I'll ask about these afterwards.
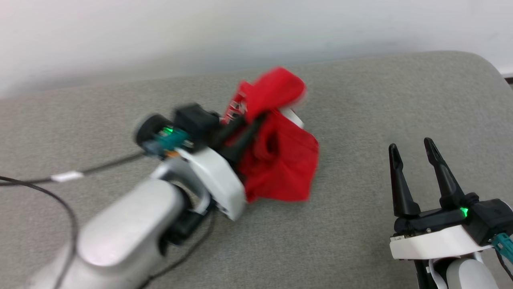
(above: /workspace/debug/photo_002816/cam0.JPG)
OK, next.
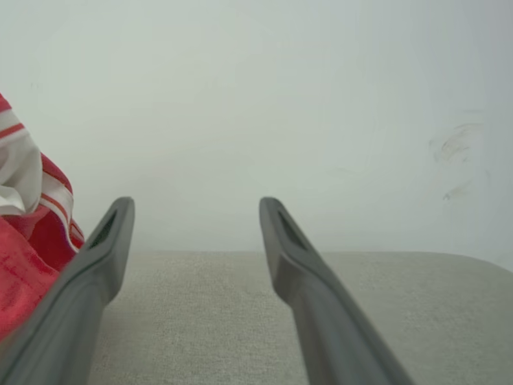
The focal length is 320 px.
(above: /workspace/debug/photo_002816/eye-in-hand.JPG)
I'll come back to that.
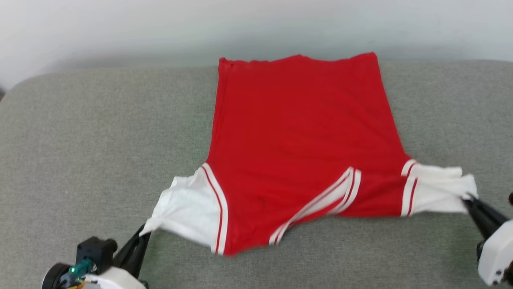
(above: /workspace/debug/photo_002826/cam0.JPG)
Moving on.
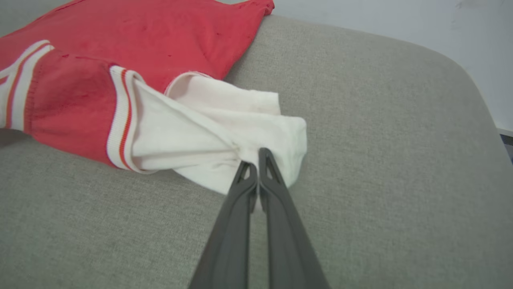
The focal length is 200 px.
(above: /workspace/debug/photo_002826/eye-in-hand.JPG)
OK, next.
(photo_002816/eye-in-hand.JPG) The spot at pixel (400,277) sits 16 inches from the camera.
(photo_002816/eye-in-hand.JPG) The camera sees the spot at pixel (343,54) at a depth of 21 inches.
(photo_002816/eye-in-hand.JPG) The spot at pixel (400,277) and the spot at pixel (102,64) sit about 22 inches from each other.
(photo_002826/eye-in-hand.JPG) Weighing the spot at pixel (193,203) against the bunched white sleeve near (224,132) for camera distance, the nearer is the bunched white sleeve near (224,132).
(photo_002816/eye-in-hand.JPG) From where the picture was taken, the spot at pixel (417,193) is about 25 inches away.
